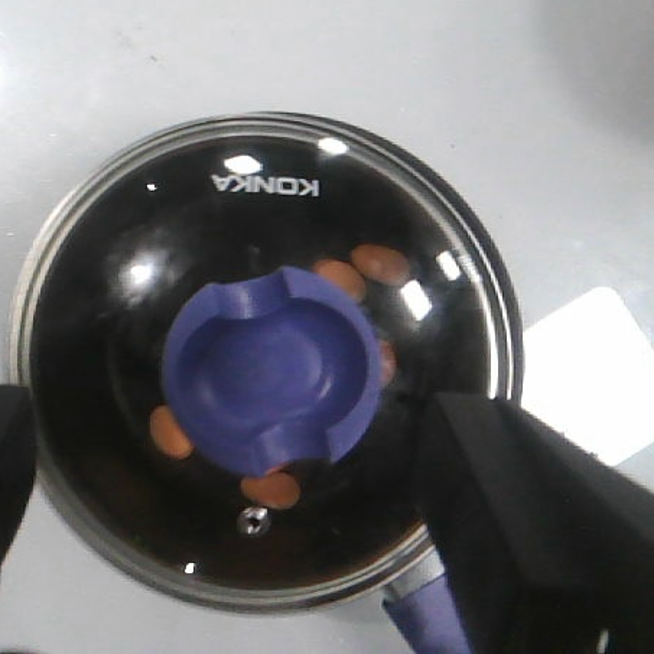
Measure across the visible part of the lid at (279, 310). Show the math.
Actual size ≈ 16.6 cm
Opposite edges: (131, 572), (379, 137)
Size in pixels = √((379 − 131)² + (572 − 137)²) = 501 px
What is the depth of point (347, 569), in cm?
23.3
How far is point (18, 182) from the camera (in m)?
0.329
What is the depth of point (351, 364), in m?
0.188
